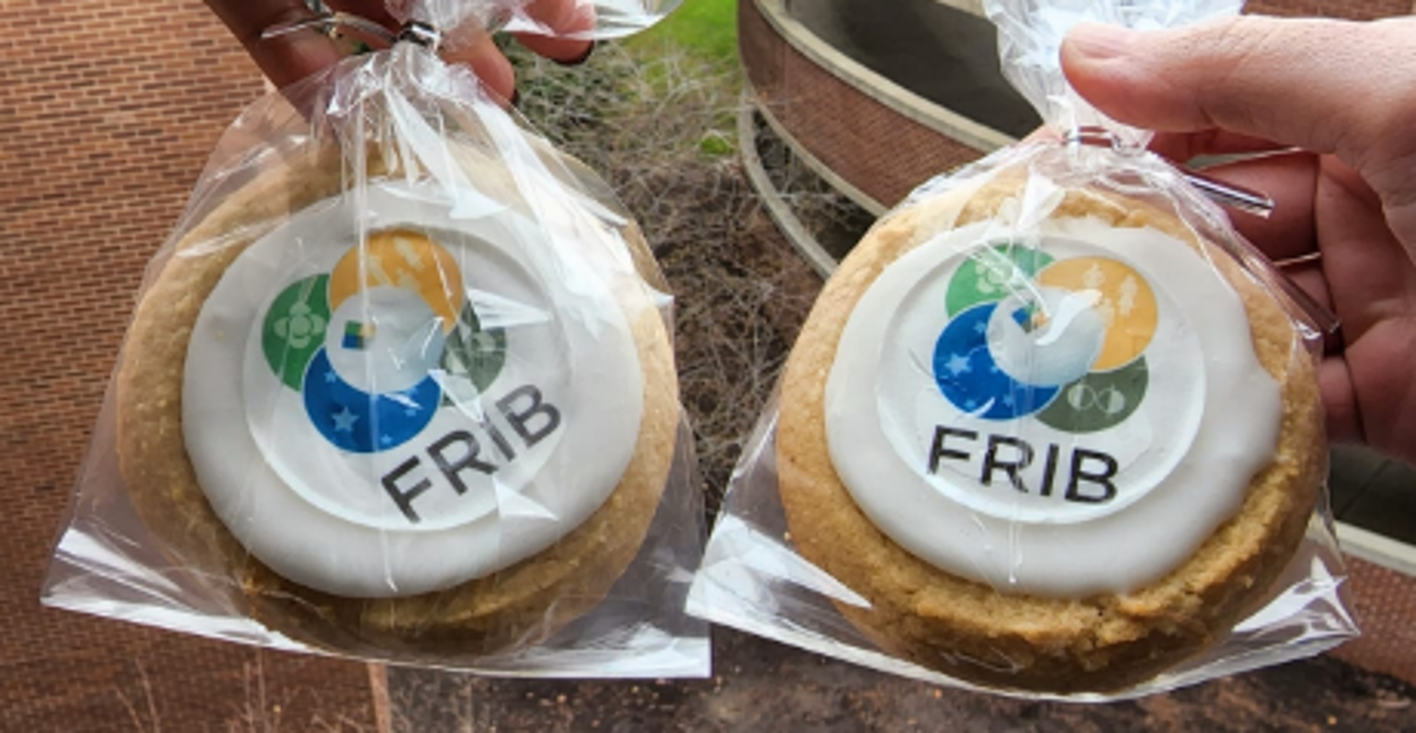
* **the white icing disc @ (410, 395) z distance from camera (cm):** 21.9
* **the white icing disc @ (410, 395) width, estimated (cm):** 6.8
